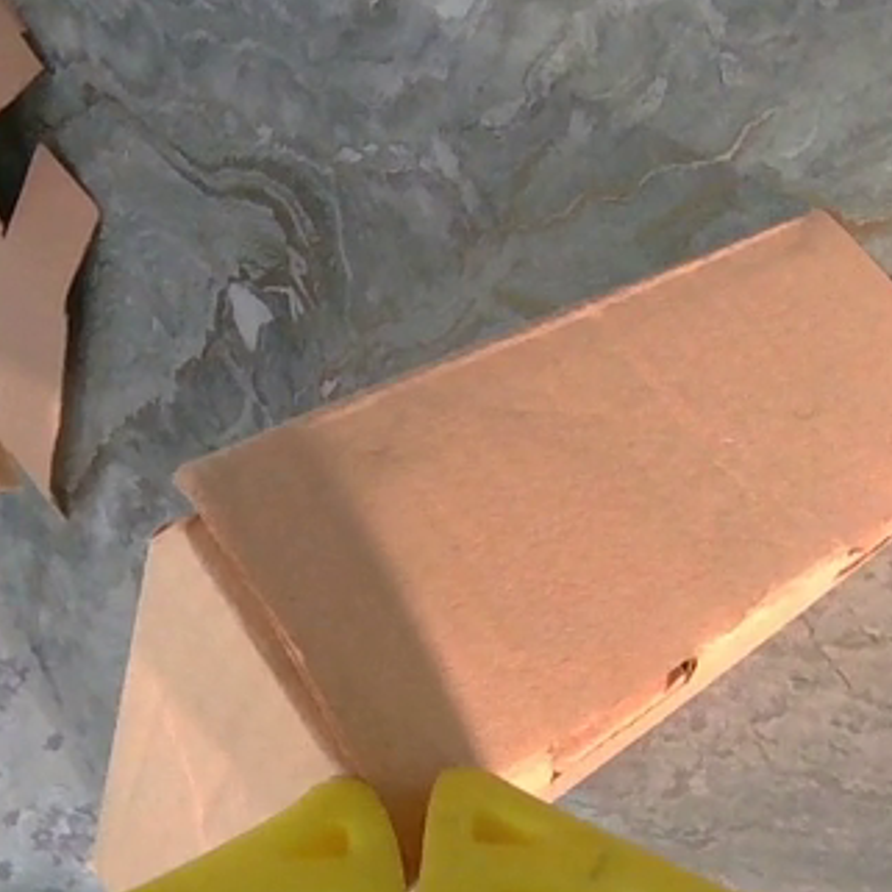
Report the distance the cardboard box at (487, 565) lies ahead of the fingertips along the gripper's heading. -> roughly 1.0 in
